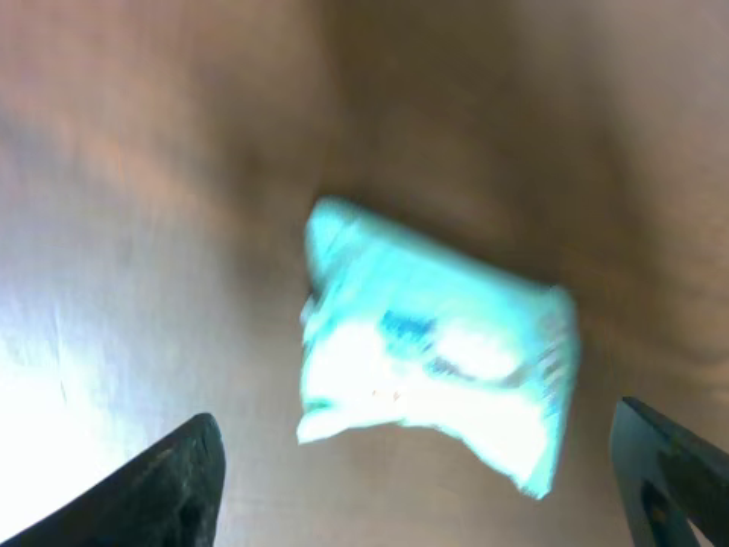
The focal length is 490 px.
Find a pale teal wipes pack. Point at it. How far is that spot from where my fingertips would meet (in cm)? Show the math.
Where the fingertips would meet: at (404, 452), depth ≈ 9.5 cm
Pale teal wipes pack: at (442, 342), depth ≈ 17.0 cm
Forward = object depth − fingertip depth = 17.0 − 9.5 = 7.5 cm
Right of the fingertips ≈ 1.3 cm
Down from the fingertips ≈ -1.0 cm
Straight-line distance = √(forward² + right² + down²) = √(7.5² + 1.3² + (-1.0)²) = 7.7 cm
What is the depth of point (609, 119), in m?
0.233
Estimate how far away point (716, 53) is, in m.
0.258
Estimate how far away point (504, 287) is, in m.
0.195
